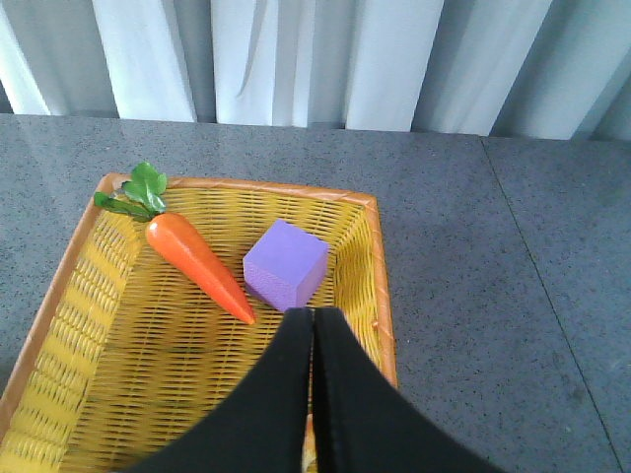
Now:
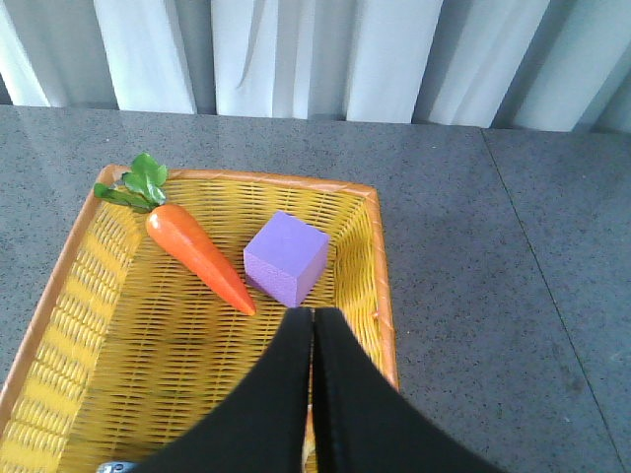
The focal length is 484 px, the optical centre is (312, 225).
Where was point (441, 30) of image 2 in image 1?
[440, 39]
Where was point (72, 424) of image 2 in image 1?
[71, 434]
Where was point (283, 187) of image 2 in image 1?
[283, 196]
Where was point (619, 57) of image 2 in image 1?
[617, 66]
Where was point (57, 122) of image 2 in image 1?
[58, 131]
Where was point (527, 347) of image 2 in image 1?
[528, 356]
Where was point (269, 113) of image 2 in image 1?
[269, 121]
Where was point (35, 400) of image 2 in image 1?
[33, 410]
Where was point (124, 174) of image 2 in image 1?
[124, 183]
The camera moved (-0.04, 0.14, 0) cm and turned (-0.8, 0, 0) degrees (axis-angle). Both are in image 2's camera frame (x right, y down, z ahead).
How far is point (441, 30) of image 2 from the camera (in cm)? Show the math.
In image 1: (440, 39)
Lens distortion: small
With the camera's turn undone = (440, 39) rotated by (0.8, 0, 0) degrees = (441, 31)
Disparity in y = 31 - 30 = 1 px, too small to triangulate
Depth by eye: about 61.0 cm
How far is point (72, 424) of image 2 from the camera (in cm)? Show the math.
In image 1: (71, 434)
Lens distortion: small
With the camera's turn undone = (71, 434) rotated by (0.8, 0, 0) degrees = (72, 426)
Disparity in y = 426 - 424 = 2 px, too small to triangulate
Depth by eye: about 39.4 cm
